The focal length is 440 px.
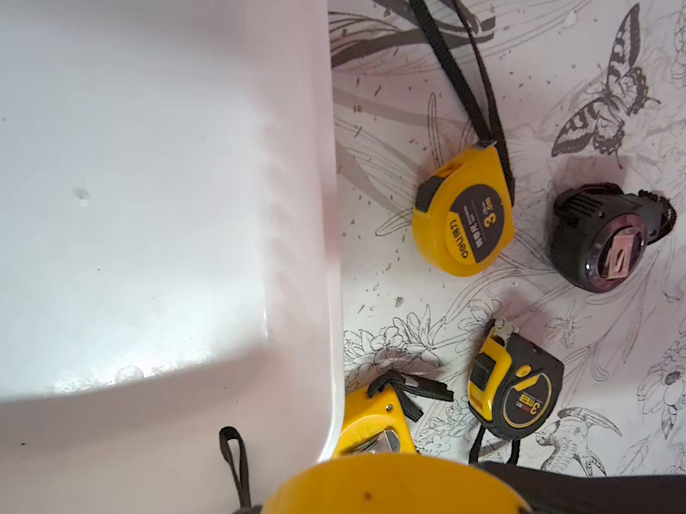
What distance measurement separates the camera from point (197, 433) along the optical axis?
21.8 centimetres

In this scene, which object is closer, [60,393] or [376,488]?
[376,488]

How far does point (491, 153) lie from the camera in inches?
8.38

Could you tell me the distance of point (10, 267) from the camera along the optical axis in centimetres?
18.7

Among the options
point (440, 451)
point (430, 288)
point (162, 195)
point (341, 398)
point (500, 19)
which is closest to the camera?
point (341, 398)

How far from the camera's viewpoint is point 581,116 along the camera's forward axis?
249 millimetres

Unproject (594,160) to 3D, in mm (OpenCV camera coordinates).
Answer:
(160, -58, 262)

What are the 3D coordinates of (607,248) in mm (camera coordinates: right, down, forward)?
(158, -5, 242)

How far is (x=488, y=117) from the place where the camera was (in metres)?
0.23

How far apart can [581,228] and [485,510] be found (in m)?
0.22

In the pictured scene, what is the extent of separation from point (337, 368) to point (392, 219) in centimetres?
9.1

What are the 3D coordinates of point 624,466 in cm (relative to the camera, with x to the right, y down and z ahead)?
(28.3, 19.8, 39.3)

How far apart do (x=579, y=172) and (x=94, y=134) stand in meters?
0.25

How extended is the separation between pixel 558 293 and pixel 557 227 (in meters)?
0.05

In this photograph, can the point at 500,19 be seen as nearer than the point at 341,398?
No

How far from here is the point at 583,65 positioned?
0.24 meters

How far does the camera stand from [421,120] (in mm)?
220

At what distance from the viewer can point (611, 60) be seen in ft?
0.80

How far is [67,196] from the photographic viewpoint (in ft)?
0.61

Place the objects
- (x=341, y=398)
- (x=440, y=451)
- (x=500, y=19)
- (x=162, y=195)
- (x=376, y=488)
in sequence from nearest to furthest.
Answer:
1. (x=376, y=488)
2. (x=341, y=398)
3. (x=162, y=195)
4. (x=500, y=19)
5. (x=440, y=451)

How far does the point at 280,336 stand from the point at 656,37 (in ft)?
0.90

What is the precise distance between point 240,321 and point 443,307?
117mm
